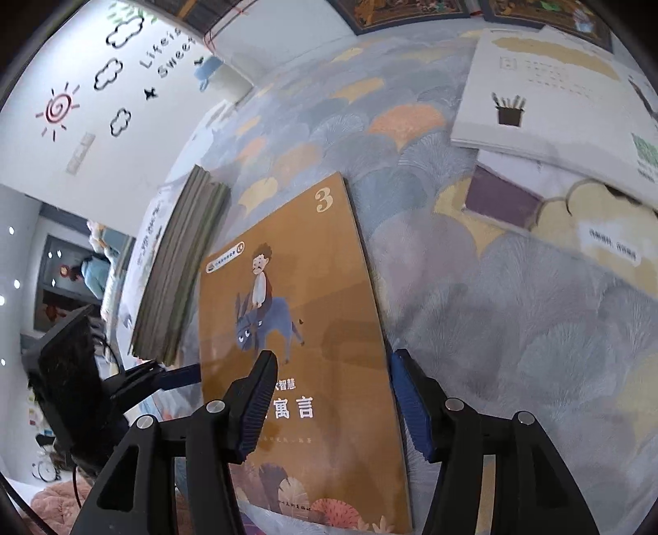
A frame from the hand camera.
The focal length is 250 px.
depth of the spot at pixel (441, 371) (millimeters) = 100
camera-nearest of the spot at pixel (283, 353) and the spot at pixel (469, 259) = spot at pixel (469, 259)
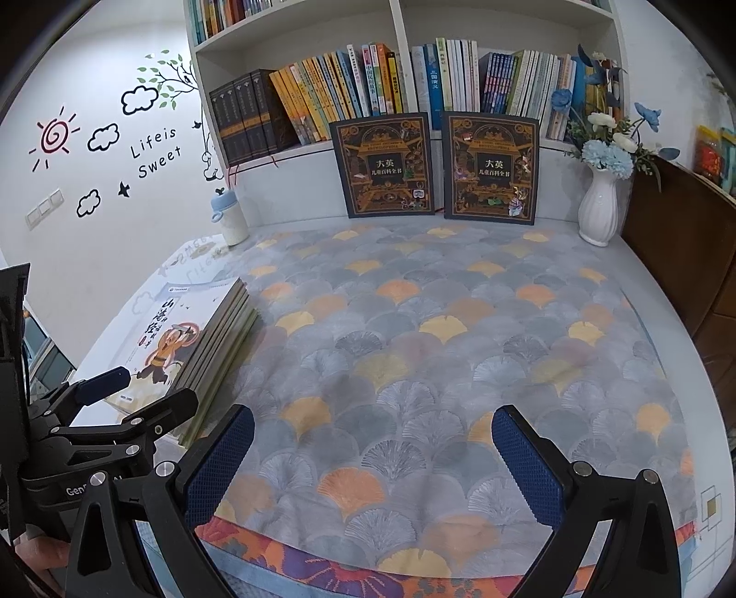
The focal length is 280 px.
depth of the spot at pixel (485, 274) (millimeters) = 392
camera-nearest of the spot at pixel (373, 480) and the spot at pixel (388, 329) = spot at pixel (373, 480)
